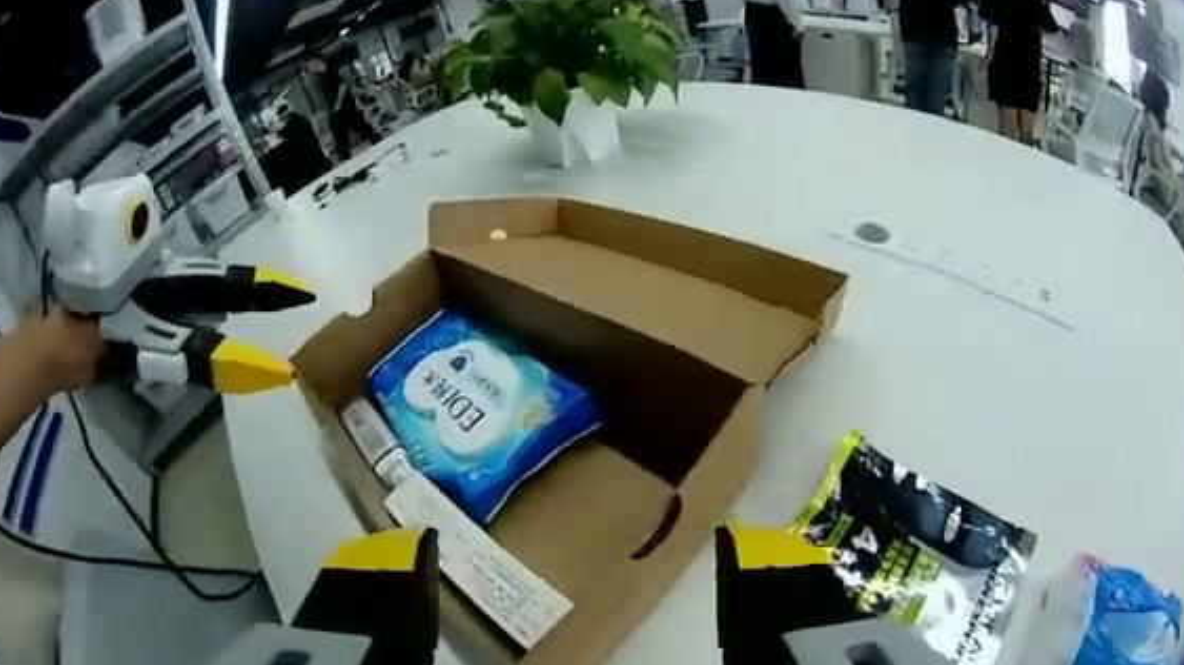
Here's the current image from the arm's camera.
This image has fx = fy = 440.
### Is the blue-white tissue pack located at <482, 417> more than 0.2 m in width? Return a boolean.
false

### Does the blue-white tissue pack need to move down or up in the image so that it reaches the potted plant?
up

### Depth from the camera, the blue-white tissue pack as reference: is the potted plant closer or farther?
farther

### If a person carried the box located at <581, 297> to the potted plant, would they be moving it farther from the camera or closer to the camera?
farther

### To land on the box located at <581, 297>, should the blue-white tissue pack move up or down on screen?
up

